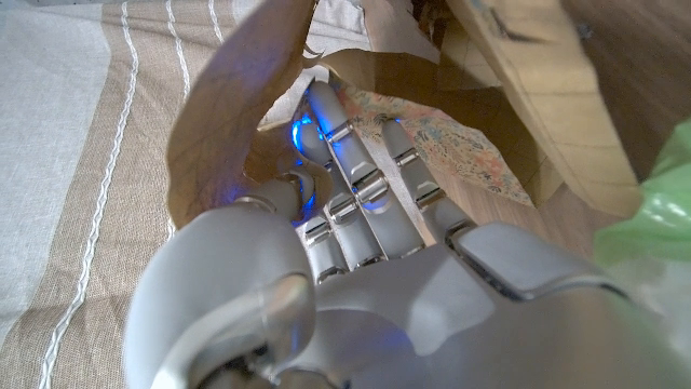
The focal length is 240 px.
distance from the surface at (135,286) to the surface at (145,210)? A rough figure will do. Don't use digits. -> eleven centimetres
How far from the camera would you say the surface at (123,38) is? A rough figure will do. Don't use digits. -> fifty-five centimetres
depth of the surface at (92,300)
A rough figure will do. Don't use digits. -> thirty-two centimetres
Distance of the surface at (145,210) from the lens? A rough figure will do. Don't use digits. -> thirty-nine centimetres
